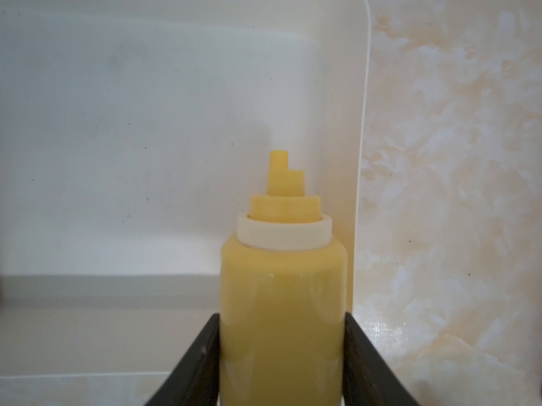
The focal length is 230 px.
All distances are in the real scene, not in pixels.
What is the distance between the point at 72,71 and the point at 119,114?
33 millimetres

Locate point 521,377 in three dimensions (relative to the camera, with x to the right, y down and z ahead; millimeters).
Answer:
(188, 123, 164)

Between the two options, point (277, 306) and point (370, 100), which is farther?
point (370, 100)

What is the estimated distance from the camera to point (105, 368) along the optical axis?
15.5cm

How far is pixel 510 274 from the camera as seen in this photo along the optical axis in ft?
0.513

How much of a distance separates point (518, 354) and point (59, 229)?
32.4 centimetres

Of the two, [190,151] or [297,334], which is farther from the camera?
[190,151]

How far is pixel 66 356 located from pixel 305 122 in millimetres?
204

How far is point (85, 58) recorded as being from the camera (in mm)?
135

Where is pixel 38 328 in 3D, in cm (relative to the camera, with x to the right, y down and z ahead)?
(-14.3, 7.2, 15.0)

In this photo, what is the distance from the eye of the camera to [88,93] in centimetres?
13.7

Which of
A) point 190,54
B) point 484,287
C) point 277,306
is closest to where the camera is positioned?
point 277,306

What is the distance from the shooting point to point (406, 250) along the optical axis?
0.153m

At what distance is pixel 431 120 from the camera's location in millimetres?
145

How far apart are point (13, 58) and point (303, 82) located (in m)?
0.166

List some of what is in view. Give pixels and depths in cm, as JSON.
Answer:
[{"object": "yellow bottle-shaped pencil sharpener", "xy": [282, 299], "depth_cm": 6.5}, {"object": "white storage box", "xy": [136, 122], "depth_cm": 13.9}]

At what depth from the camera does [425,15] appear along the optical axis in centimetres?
13.9

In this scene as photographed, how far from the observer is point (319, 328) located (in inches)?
2.67
